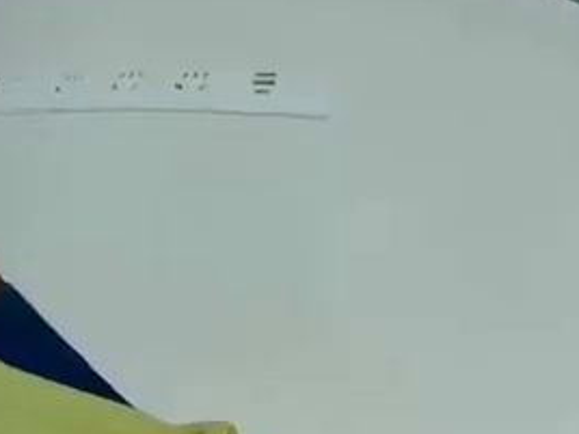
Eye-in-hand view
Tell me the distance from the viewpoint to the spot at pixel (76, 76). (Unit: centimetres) It's roughly 27.3 centimetres from the lens.
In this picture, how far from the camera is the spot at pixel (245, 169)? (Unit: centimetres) It's 20.9 centimetres away.
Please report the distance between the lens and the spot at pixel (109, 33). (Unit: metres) Its depth is about 0.319 metres.
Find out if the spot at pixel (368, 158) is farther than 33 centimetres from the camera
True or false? false
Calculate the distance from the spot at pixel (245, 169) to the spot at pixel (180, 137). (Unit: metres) Roughly 0.042 metres.
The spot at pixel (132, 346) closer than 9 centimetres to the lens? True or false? false
